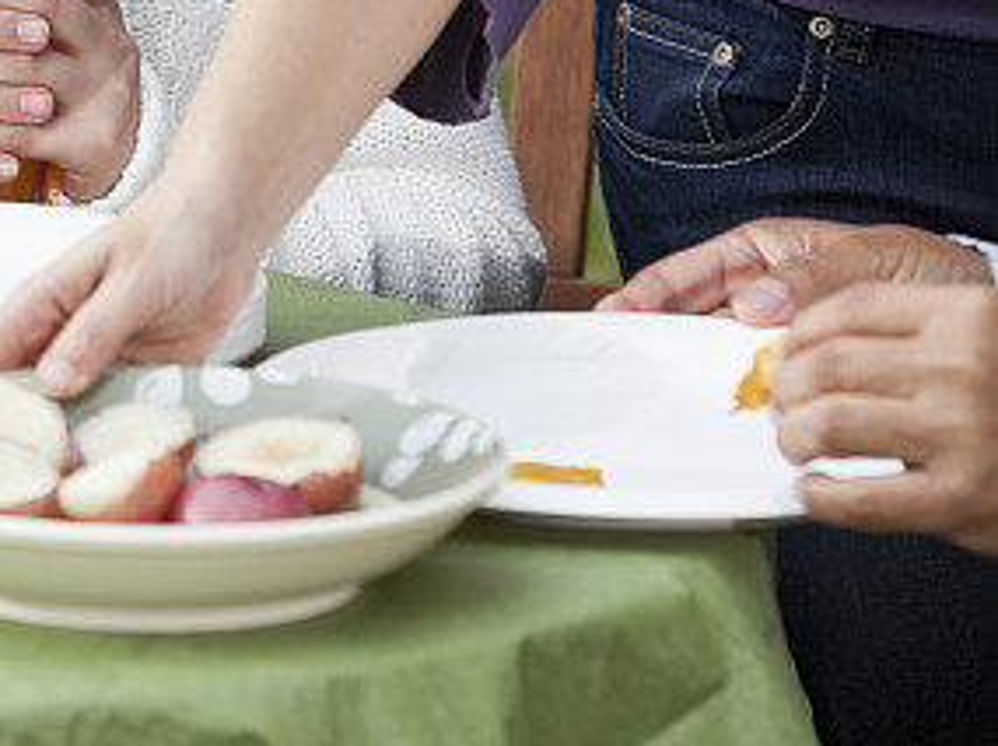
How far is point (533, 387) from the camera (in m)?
2.78
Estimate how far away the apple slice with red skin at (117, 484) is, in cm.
259.9
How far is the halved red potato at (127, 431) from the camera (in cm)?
264.4
